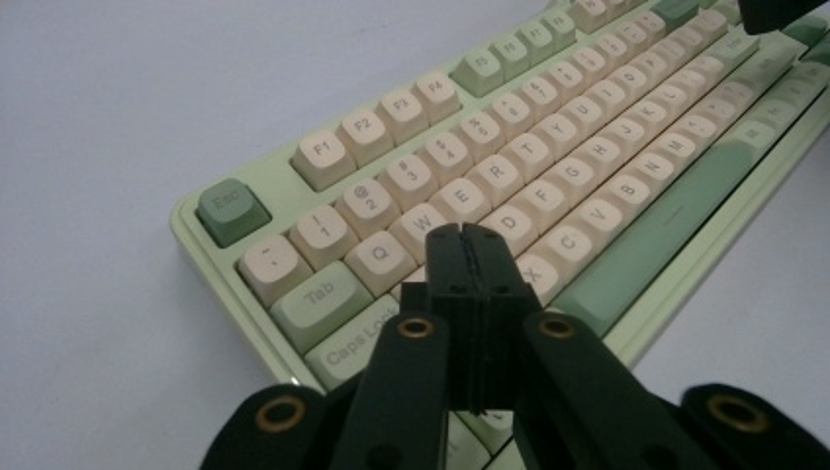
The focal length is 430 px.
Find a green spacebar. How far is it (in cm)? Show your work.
Location: (609, 284)
Opposite edges: (641, 216), (676, 250)
Apparent size = √((676 - 641)² + (250 - 216)²) = 49 px
True size ≈ 1.7 cm
Depth = focal length × true size / apparent size = 430 × 1.7 / 49 = 14.9 cm
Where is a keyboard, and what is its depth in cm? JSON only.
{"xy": [605, 136], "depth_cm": 18.0}
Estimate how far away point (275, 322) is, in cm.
13.2
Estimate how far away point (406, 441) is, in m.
0.050
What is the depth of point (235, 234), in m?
0.141
